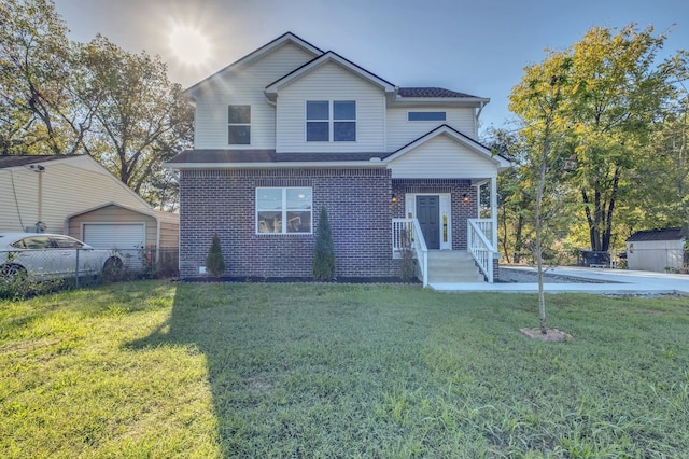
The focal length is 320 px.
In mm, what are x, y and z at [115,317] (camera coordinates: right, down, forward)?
(-3798, 1457, 5312)

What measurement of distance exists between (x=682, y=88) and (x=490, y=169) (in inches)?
553

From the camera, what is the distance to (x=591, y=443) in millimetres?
2127

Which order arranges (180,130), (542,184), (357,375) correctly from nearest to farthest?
1. (357,375)
2. (542,184)
3. (180,130)

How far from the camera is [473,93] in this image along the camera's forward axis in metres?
12.1

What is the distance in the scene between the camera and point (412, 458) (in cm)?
199

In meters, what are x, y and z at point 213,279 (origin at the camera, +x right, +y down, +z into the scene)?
(-3.82, 1.46, 9.34)

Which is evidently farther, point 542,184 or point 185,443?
point 542,184

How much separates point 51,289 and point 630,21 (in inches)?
1005

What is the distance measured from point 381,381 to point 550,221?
3.66 metres

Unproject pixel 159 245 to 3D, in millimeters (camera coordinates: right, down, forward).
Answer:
(-6977, 590, 12094)

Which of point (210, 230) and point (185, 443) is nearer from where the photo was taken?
point (185, 443)

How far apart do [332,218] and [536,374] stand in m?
7.30

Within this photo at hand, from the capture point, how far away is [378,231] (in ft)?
32.2

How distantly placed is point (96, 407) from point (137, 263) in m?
10.3

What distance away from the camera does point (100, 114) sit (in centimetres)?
2030

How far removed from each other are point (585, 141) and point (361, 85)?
11.0m

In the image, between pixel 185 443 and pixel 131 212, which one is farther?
pixel 131 212

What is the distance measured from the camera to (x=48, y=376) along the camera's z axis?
3117 millimetres

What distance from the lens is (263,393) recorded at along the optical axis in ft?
9.07

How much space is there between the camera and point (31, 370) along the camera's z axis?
3.29m

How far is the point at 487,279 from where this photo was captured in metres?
9.18

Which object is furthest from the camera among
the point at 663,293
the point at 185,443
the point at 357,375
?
the point at 663,293
